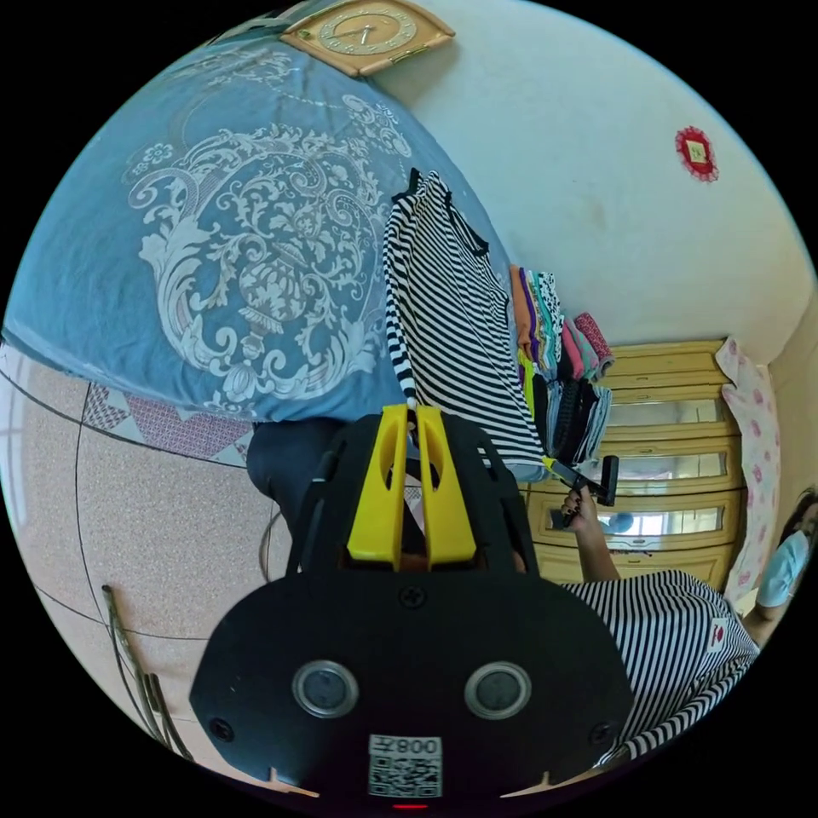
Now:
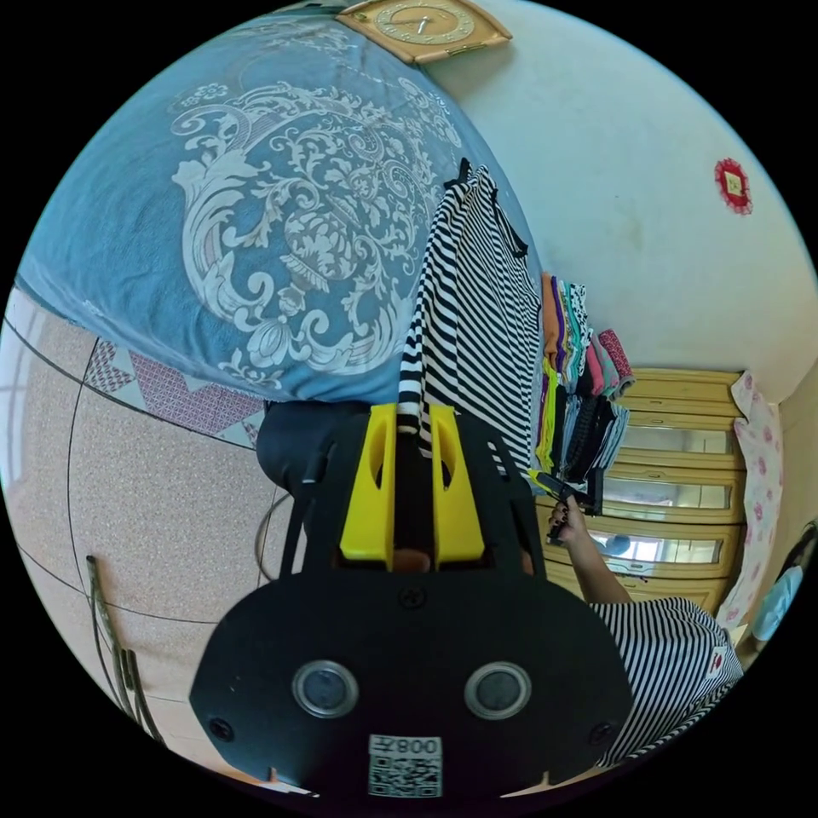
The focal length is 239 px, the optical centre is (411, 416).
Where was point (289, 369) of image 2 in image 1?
[259, 400]
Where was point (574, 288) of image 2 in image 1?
[543, 277]
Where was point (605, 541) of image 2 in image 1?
[608, 520]
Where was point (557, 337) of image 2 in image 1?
[529, 328]
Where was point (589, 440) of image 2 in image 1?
[573, 423]
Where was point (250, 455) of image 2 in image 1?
[244, 473]
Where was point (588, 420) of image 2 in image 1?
[571, 404]
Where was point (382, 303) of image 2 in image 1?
[332, 332]
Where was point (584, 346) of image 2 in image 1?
[556, 333]
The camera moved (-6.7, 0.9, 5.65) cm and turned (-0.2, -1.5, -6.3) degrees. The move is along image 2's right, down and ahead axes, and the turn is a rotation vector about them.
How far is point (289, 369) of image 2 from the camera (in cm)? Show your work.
Match in image 1: (259, 400)
Lens distortion: too large to triangulate
Depth by eye ≈ 27.3 cm
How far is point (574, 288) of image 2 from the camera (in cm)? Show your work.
Match in image 1: (543, 277)
Lens distortion: too large to triangulate
Depth by eye ≈ 132.6 cm
